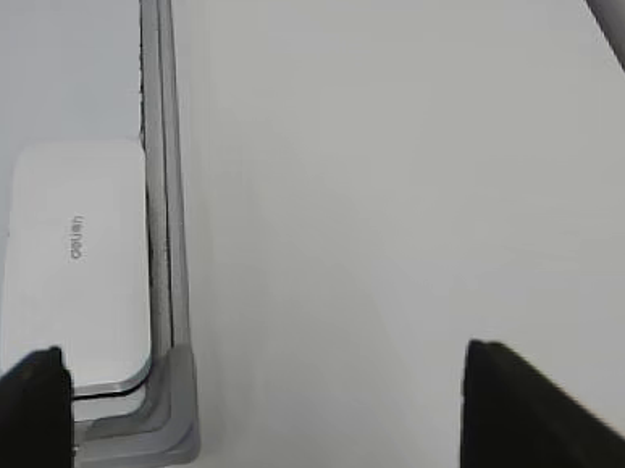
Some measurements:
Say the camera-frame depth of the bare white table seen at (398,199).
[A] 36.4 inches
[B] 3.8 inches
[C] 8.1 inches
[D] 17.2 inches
D
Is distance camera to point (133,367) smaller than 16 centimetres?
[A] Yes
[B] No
B
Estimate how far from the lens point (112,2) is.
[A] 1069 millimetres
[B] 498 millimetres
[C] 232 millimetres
B
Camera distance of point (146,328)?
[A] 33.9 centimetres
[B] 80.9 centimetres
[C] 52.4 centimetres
A
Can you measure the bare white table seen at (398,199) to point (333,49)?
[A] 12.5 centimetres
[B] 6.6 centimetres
A
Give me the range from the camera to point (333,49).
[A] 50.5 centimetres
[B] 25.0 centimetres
A
